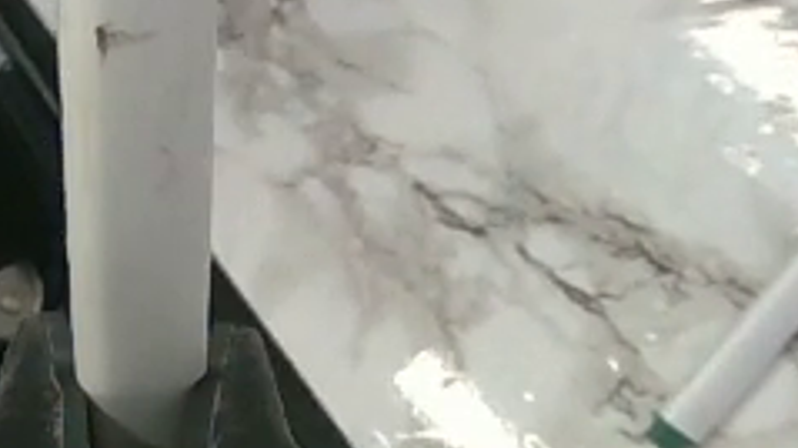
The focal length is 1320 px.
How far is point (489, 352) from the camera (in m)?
0.372
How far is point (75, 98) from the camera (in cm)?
10.2
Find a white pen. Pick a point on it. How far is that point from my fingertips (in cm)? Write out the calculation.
Where the fingertips would meet: pixel (158, 358), depth ≈ 14.9 cm
White pen: pixel (138, 45), depth ≈ 9.8 cm
Ahead = object depth - fingertip depth = 9.8 - 14.9 = -5.1 cm
Right of the fingertips ≈ 0.1 cm
Down from the fingertips ≈ -3.0 cm
Distance = √(ahead² + right² + down²) = √((-5.1)² + 0.1² + (-3.0)²) = 5.9 cm
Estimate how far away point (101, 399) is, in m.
0.114
